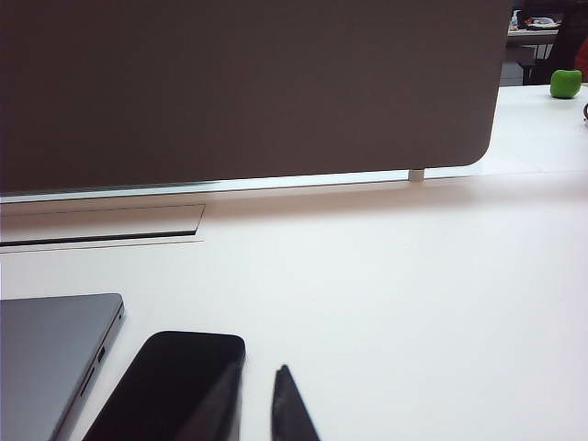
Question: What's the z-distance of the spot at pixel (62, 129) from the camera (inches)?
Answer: 22.6 in

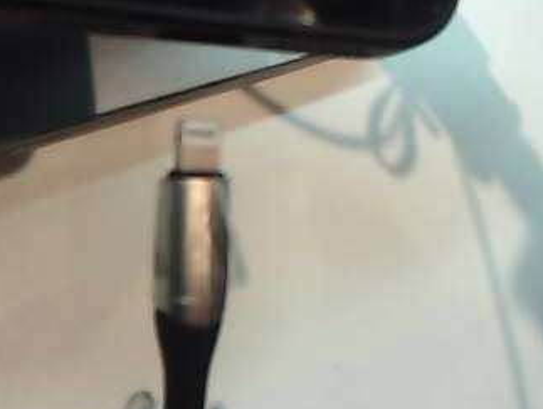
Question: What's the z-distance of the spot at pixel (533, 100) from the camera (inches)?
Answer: 13.5 in

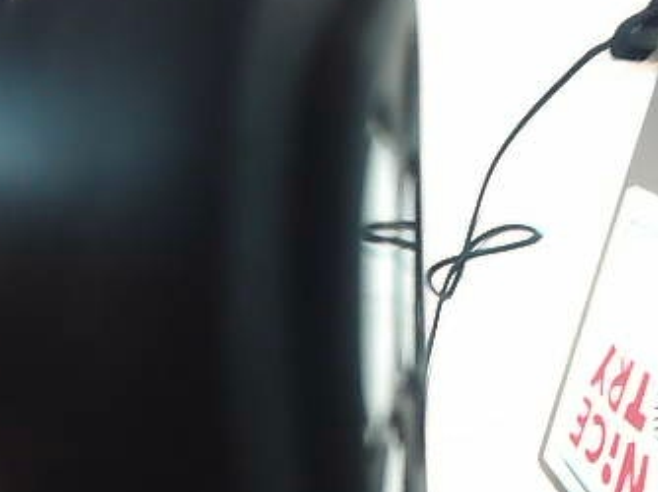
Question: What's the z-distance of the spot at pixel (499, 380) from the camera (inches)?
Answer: 15.3 in

